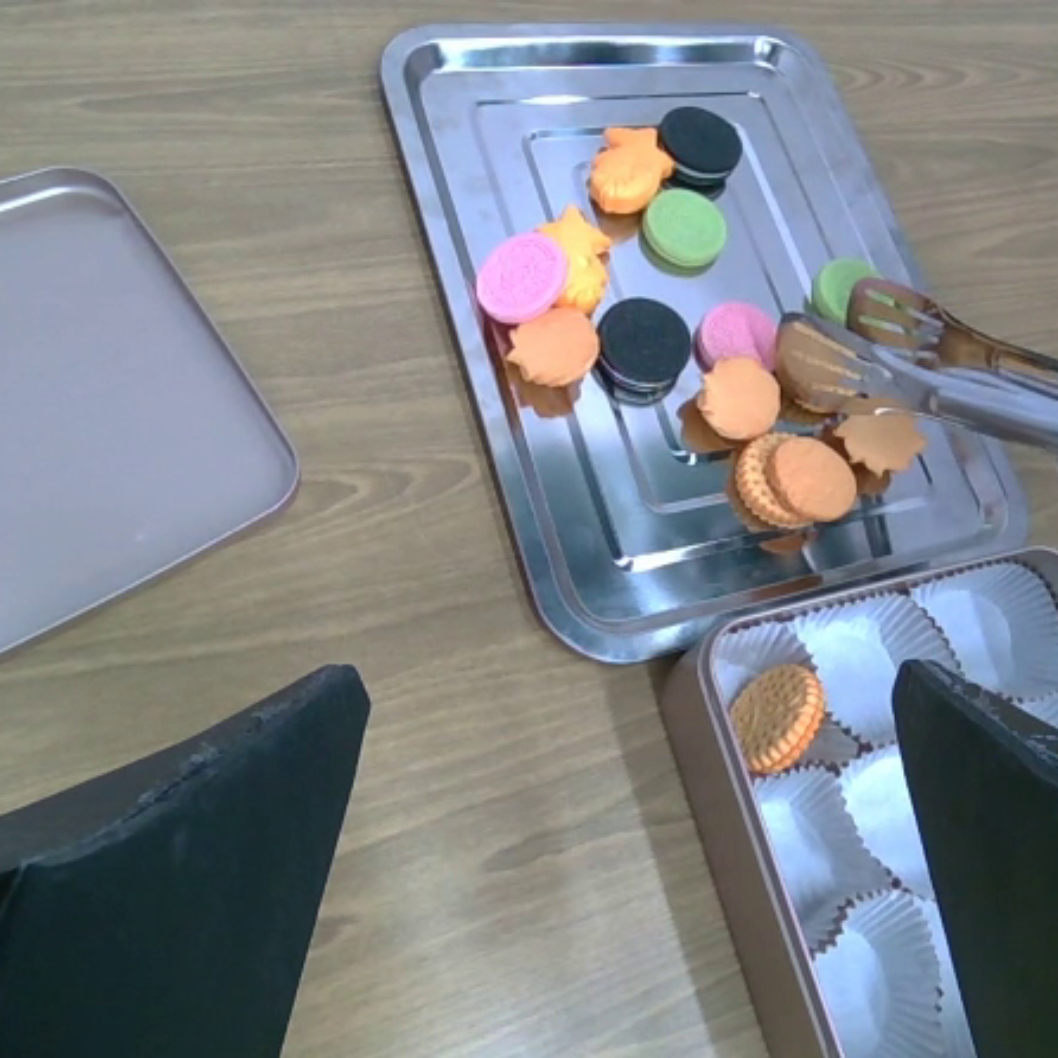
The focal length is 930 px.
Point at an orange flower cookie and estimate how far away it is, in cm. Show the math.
Location: (551, 354)
Endpoints: (518, 368), (595, 329)
Size in the image = √((595 − 518)² + (368 − 329)²) = 86 px
True size ≈ 4.0 cm
Distance = focal length × true size / size in the image = 930 × 4.0 / 86 = 43.3 cm
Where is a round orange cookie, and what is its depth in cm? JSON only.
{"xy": [779, 710], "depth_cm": 36.8}
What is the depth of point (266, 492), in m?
0.377
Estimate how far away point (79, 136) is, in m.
0.409
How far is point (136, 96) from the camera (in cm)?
42.3
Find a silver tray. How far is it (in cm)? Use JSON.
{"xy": [636, 551], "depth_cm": 41.5}
